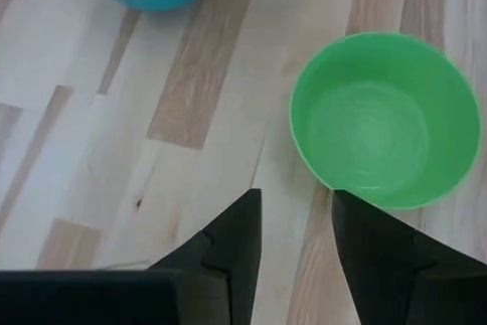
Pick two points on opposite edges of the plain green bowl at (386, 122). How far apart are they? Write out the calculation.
Real size ≈ 11.7 cm
Opposite edges: (297, 84), (476, 153)
Size in pixels = √((476 - 297)² + (153 - 84)²) = 192 px
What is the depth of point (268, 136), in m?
0.248
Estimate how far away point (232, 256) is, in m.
0.063
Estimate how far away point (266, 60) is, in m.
0.267
